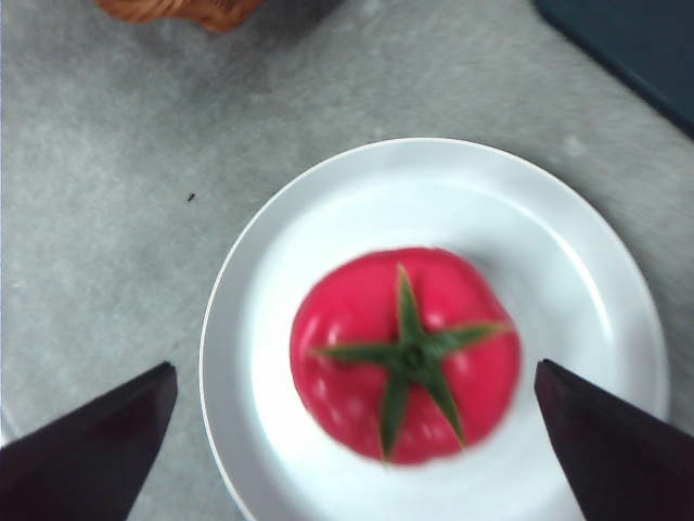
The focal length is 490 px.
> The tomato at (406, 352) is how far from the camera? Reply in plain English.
In this image, the depth of the tomato at (406, 352) is roughly 5.9 inches.
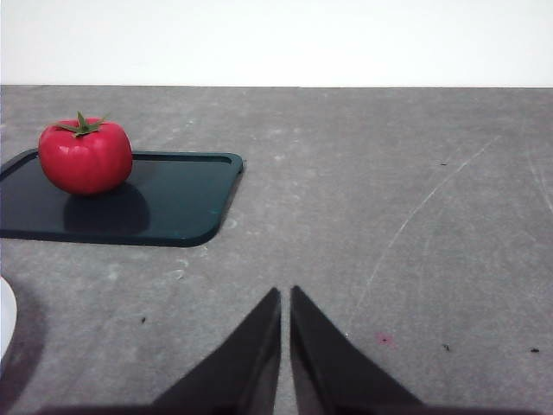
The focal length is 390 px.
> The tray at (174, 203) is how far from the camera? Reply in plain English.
In this image, the depth of the tray at (174, 203) is roughly 14.7 inches.
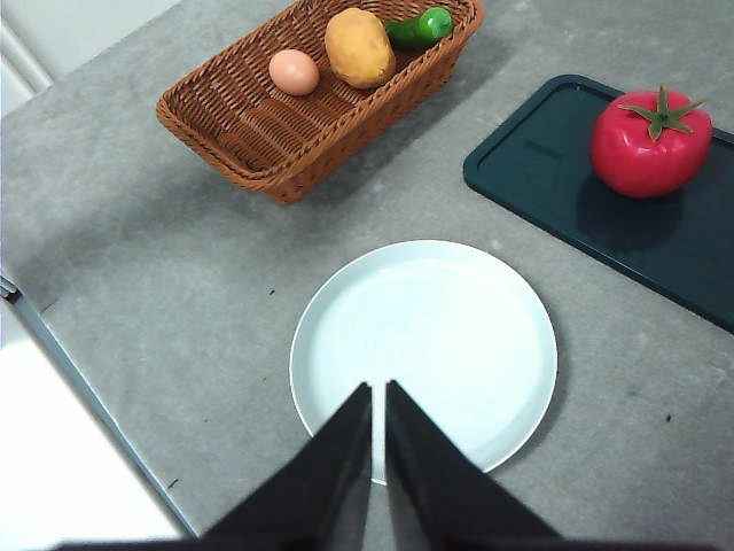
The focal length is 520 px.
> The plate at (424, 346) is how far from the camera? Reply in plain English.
In this image, the depth of the plate at (424, 346) is roughly 14.9 inches.
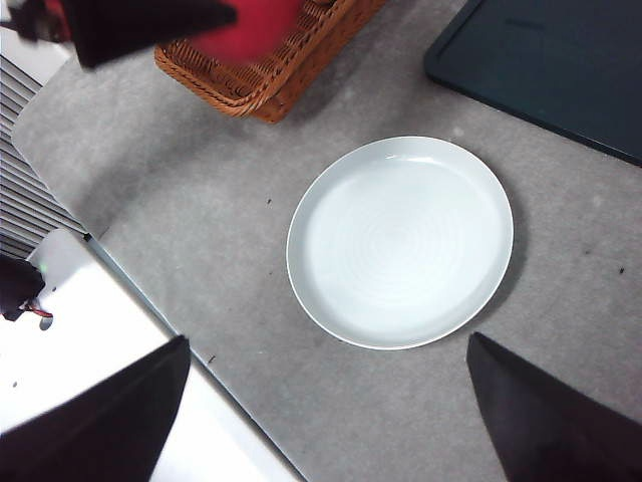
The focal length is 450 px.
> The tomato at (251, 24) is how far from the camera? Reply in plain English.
In this image, the depth of the tomato at (251, 24) is roughly 10.4 inches.
